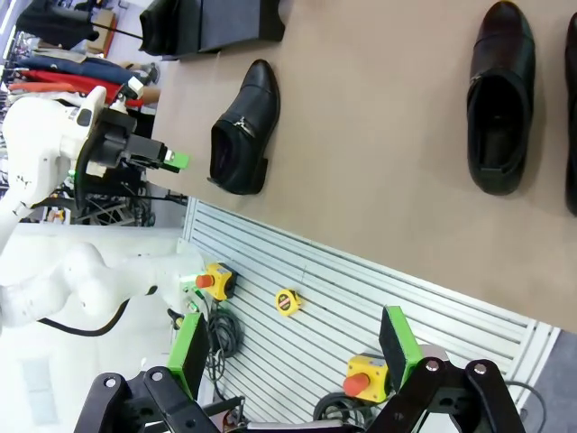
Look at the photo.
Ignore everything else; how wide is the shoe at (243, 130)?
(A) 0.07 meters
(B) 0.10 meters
(B) 0.10 meters
